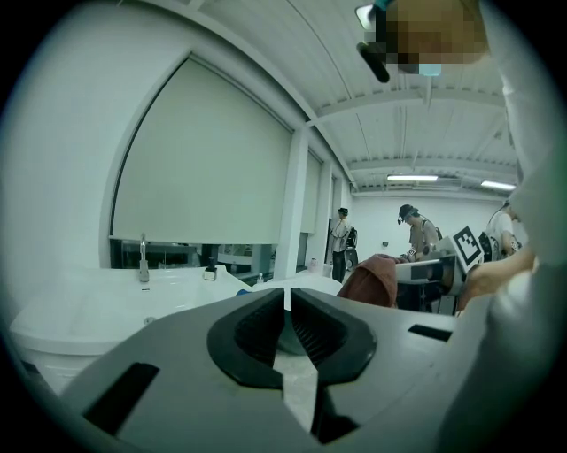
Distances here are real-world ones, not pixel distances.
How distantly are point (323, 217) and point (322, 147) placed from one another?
4.027ft

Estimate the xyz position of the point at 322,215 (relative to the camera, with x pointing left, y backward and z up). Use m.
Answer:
(-0.651, -2.375, 0.167)

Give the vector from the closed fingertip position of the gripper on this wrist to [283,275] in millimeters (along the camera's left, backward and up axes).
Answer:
(34, -1428, -559)

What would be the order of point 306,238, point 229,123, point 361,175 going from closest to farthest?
1. point 229,123
2. point 306,238
3. point 361,175

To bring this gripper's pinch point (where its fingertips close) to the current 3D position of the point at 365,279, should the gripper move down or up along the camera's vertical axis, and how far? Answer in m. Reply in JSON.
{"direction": "down", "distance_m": 0.026}

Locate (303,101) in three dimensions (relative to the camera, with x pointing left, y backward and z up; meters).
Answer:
(-0.205, -1.247, 1.471)

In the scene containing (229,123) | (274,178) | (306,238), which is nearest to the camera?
(229,123)

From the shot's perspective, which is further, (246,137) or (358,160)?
(358,160)

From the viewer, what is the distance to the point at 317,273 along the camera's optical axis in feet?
7.412

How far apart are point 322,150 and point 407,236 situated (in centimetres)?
343.5

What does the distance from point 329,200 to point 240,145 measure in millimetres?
1765

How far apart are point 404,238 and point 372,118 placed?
3.364 meters

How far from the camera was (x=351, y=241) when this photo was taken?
2416mm

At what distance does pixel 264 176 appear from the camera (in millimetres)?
1379

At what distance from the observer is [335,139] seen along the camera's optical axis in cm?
207.6

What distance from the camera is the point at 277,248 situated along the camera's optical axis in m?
1.628

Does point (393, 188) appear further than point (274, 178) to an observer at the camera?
Yes

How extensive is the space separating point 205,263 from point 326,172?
242.2cm

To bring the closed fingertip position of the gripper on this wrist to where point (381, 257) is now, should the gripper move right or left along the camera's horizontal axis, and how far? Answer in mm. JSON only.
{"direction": "right", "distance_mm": 137}

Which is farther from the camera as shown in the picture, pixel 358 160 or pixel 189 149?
pixel 358 160

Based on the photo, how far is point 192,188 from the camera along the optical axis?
2.751 feet

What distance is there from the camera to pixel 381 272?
0.519 ft

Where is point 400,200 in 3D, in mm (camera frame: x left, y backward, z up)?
(-3406, -3263, 727)

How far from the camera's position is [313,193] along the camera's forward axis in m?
2.283

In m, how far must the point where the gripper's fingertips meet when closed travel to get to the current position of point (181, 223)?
1.011

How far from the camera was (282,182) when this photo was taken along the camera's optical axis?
5.280 ft

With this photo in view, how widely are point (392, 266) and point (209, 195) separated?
1.123 metres
